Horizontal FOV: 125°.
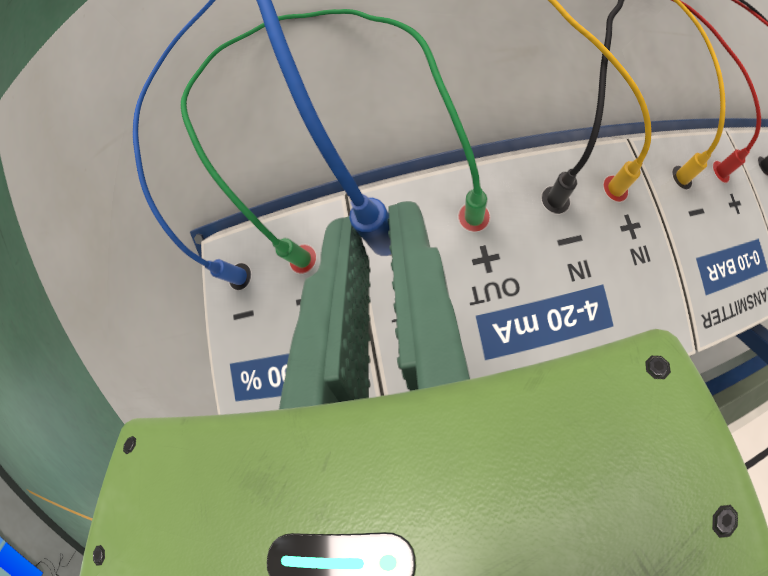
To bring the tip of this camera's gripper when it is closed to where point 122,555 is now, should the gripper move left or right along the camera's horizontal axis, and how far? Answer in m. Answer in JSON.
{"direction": "left", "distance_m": 0.041}

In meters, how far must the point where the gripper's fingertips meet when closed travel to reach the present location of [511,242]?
0.11

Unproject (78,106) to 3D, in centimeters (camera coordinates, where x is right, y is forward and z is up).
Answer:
(-33.2, 24.3, 19.8)

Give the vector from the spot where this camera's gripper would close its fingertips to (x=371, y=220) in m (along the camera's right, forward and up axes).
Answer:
(-0.002, -0.030, -0.009)

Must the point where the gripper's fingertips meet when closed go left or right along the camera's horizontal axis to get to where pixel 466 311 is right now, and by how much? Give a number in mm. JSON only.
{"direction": "right", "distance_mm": 54}

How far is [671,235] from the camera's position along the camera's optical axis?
0.637ft

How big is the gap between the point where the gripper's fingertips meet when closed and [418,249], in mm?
53

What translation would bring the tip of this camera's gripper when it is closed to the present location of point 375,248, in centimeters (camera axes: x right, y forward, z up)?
(-0.1, -1.0, -1.6)

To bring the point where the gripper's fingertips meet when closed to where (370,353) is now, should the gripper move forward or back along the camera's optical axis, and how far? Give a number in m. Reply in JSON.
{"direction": "forward", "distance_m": 0.080}

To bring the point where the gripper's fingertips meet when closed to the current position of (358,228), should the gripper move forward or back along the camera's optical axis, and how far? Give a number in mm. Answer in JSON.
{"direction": "back", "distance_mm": 28}

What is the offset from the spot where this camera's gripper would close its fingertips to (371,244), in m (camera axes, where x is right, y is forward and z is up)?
(-0.002, -0.014, -0.015)

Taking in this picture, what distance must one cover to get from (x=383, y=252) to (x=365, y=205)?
3.5cm

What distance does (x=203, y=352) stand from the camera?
14.10 inches

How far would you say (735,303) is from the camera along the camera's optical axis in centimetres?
17.3

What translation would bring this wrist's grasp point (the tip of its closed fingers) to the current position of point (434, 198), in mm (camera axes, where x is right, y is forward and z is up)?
(37, 90, 30)

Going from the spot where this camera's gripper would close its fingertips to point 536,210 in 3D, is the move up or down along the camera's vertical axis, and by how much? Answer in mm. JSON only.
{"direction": "up", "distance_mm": 21}

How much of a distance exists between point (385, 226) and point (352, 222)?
11mm

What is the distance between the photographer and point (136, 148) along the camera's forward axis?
0.17 meters

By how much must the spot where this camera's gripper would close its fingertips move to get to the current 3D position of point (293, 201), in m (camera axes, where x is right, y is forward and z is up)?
(-0.072, 0.136, 0.041)
